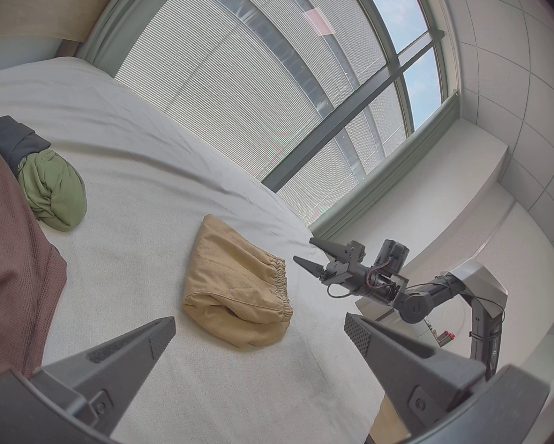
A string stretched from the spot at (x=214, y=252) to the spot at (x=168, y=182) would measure 238 millimetres.
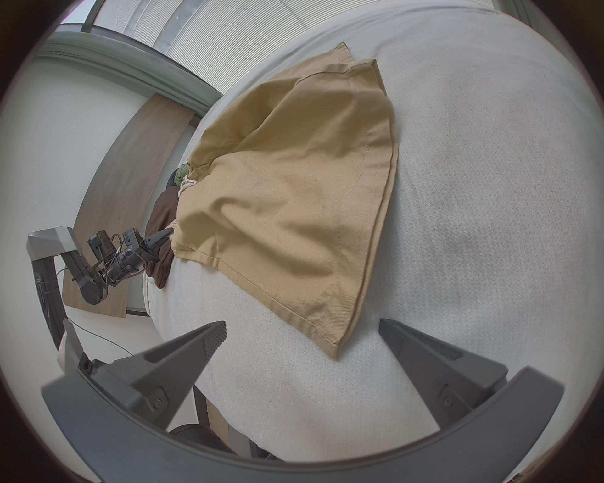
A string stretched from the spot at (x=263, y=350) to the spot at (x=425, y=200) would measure 161 millimetres.
